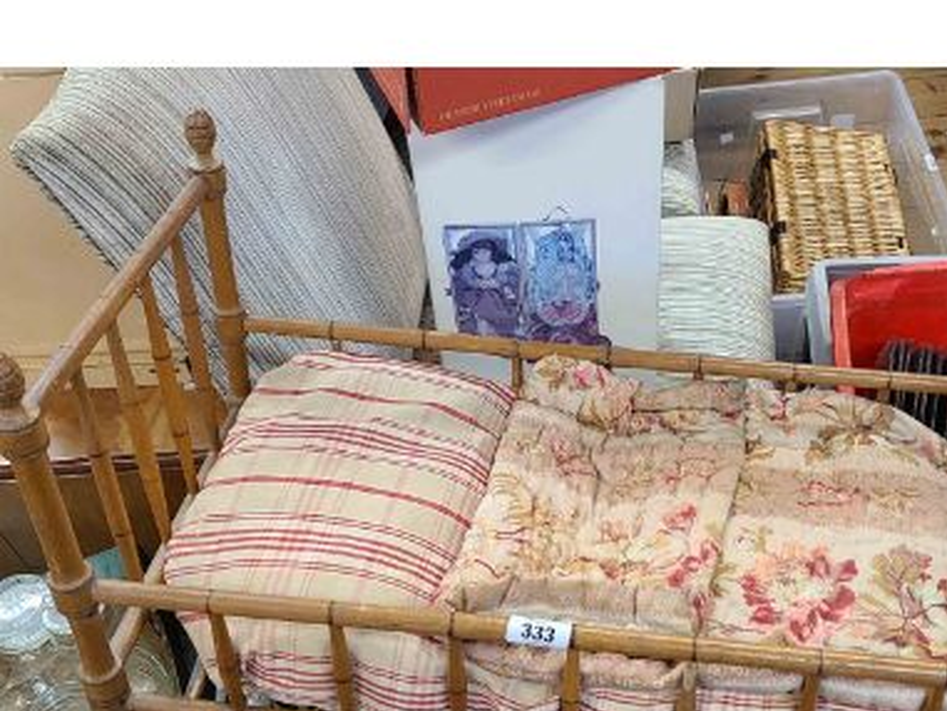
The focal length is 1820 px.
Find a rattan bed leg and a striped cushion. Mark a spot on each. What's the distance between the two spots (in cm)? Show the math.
Rattan bed leg: at (219, 254), depth ≈ 139.8 cm
Striped cushion: at (341, 518), depth ≈ 128.6 cm
Gap across the image ≈ 22.7 cm
Depth gap = 139.8 - 128.6 = 11.2 cm
Distance = √(gap across the image² + depth gap²) = √(22.7² + 11.2²) = 25.3 cm
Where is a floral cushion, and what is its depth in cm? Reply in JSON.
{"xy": [866, 558], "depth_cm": 129.8}
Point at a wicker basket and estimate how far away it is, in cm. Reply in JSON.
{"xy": [823, 197], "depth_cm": 208.2}
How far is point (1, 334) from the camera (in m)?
1.679
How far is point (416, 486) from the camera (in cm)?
132.2
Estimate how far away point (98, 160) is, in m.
1.331
